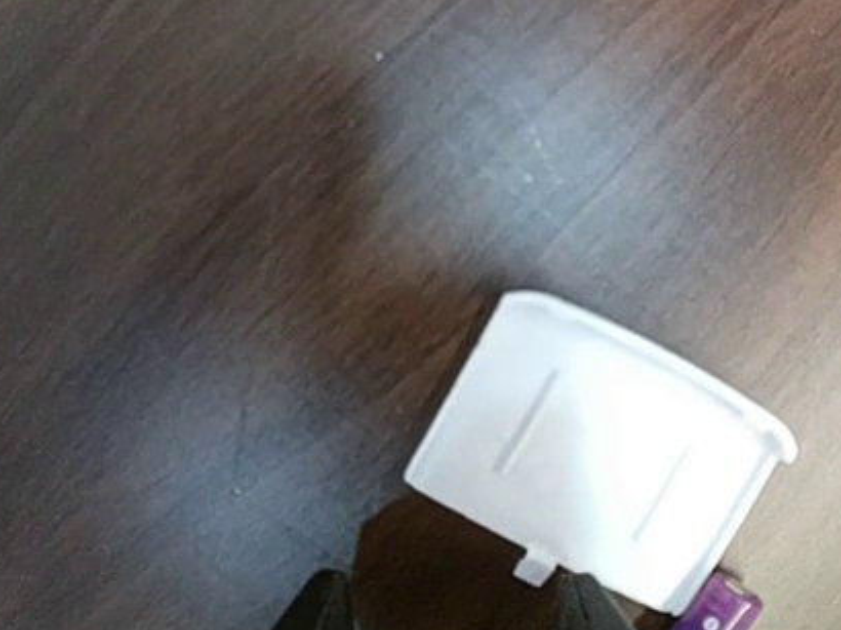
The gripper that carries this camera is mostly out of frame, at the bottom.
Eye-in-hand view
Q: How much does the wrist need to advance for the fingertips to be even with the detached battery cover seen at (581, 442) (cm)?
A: Still 1.3cm.
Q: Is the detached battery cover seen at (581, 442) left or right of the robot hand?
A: The detached battery cover seen at (581, 442)? right.
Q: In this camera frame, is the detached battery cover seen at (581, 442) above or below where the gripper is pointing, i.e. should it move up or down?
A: Up, toward the detached battery cover seen at (581, 442).
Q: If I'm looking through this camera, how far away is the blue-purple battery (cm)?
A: I'd estimate 9.3cm.
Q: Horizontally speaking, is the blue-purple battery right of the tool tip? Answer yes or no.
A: yes
